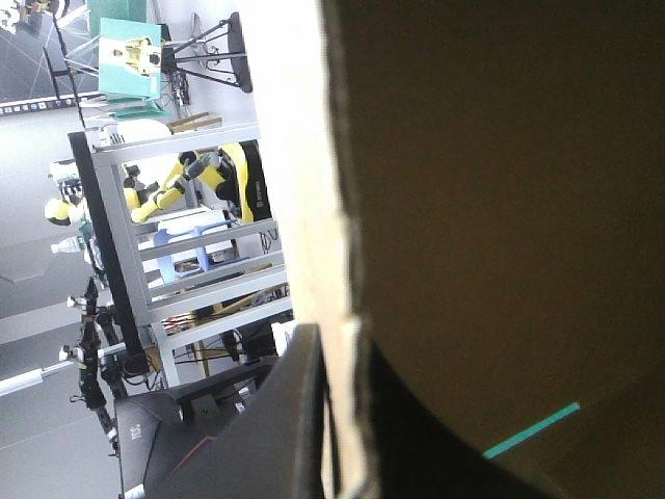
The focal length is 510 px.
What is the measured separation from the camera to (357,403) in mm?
82

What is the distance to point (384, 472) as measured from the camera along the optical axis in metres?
0.06

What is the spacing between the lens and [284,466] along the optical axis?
6.4 centimetres

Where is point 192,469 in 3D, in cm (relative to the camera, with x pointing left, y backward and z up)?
(1.7, -6.4, -3.0)

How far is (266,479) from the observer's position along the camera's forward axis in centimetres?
6.1

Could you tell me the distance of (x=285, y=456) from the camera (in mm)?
66

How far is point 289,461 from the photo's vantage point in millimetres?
66

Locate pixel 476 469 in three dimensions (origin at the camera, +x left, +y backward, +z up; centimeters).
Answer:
(-1.8, -6.3, -3.0)

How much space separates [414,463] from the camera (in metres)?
0.07

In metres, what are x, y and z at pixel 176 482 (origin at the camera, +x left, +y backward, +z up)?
(0.018, -0.061, -0.030)

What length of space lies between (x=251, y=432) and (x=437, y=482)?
0.03m

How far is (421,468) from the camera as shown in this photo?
0.06 meters

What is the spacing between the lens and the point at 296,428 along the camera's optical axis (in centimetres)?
7.4
